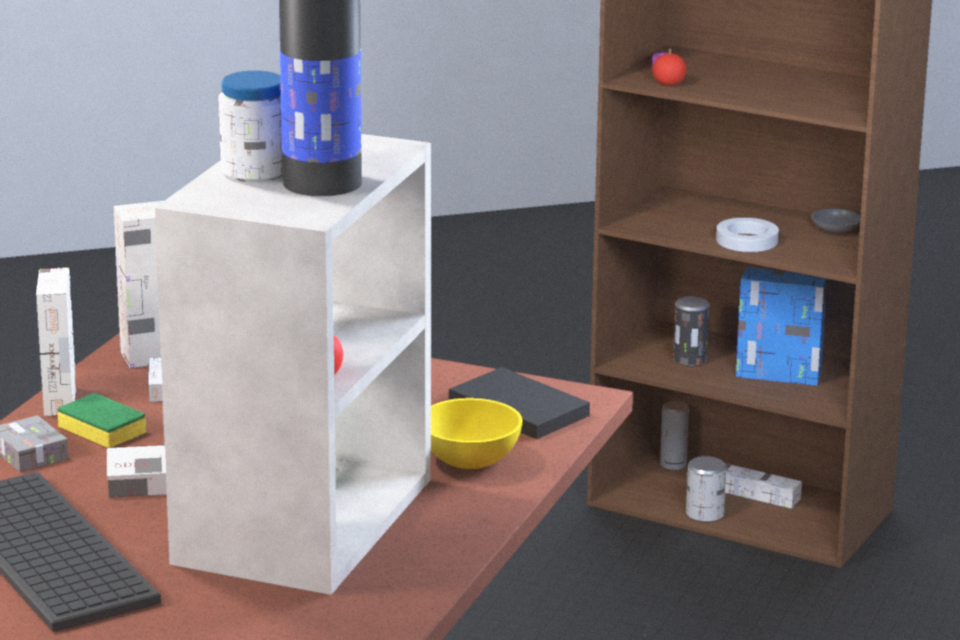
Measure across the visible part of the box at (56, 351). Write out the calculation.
True span: about 17.6 cm
Opposite edges: (52, 269), (59, 406)
Span in the image = sqrt((59 - 52)^2 + (406 - 269)^2) = 137 px
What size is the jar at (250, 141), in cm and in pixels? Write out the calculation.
True span: about 12.2 cm
Opposite edges: (249, 71), (252, 181)
Span in the image = sqrt((252 - 249)^2 + (181 - 71)^2) = 110 px
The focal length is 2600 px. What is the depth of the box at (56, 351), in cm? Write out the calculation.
Distance from the camera = focal length * true span / span in the image = 2600 * 17.6 / 137 = 334.0 cm
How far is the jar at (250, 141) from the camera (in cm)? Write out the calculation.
Distance from the camera = focal length * true span / span in the image = 2600 * 12.2 / 110 = 288.4 cm
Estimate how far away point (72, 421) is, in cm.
330.7
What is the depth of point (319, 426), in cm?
285.4
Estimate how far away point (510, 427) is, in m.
3.266
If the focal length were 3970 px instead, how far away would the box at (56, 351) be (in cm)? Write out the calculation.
Distance from the camera = focal length * true span / span in the image = 3970 * 17.6 / 137 = 510.0 cm
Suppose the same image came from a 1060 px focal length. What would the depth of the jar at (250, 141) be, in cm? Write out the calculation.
Distance from the camera = focal length * true span / span in the image = 1060 * 12.2 / 110 = 117.6 cm
